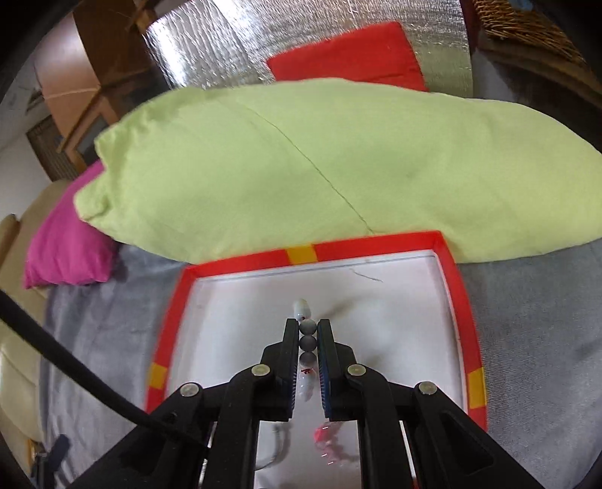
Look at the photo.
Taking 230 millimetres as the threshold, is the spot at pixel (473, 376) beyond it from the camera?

no

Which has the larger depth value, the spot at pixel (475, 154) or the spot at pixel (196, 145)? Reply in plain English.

Farther: the spot at pixel (196, 145)

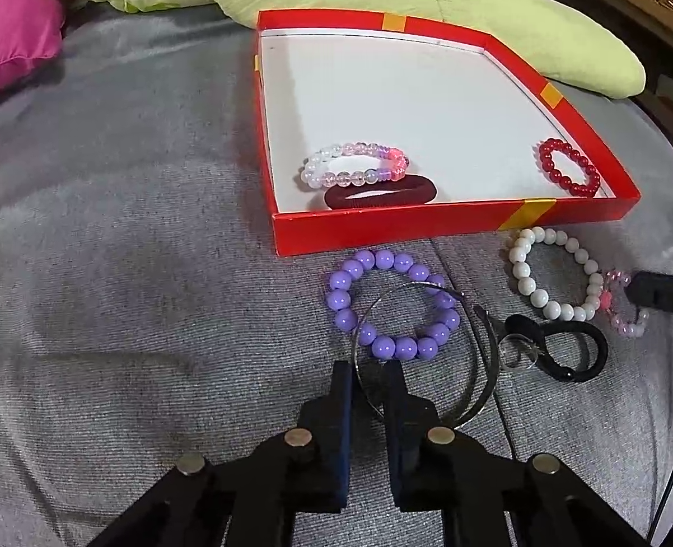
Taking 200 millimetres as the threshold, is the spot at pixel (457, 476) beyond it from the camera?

no

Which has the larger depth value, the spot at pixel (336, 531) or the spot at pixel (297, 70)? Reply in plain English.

Farther: the spot at pixel (297, 70)

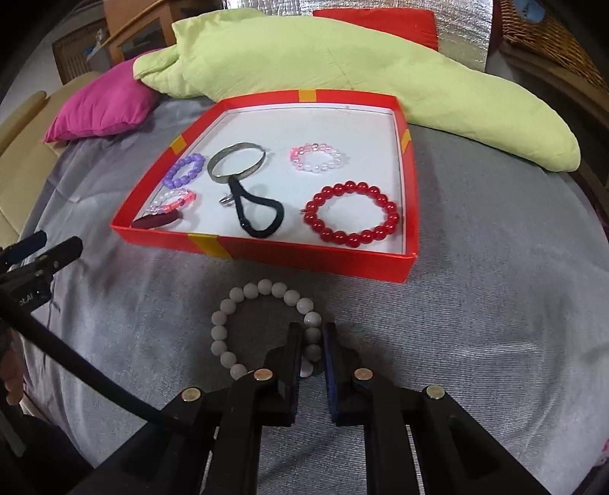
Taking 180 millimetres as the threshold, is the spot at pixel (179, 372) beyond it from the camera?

no

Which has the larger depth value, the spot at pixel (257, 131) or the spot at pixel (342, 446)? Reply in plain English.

Farther: the spot at pixel (257, 131)

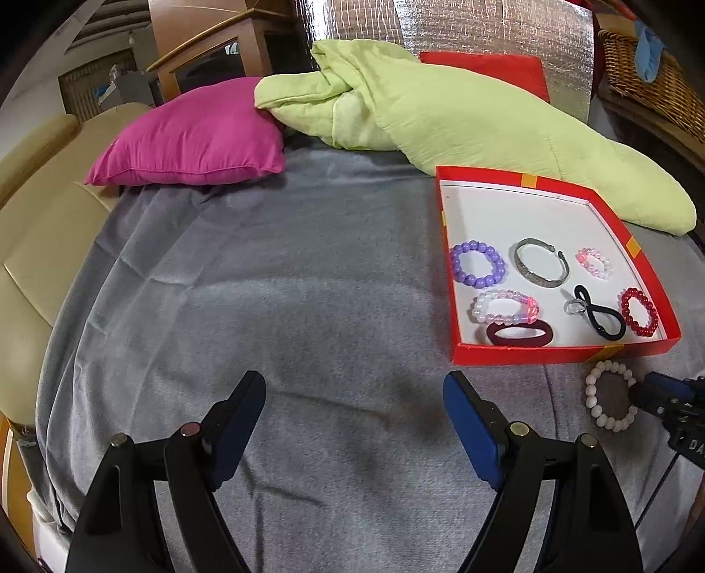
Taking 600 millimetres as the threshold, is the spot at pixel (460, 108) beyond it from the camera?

no

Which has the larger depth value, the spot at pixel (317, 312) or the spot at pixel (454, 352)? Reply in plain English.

Farther: the spot at pixel (317, 312)

